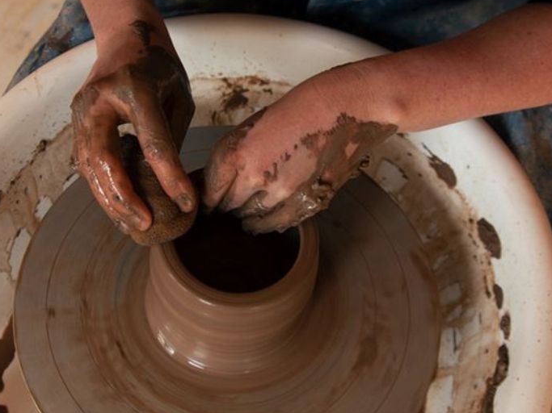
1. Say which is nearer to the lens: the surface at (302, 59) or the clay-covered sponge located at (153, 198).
clay-covered sponge located at (153, 198)
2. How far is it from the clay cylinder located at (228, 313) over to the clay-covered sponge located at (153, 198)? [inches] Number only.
3.6
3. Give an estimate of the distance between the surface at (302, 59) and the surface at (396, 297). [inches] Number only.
8.7
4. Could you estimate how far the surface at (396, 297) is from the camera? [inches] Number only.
37.8
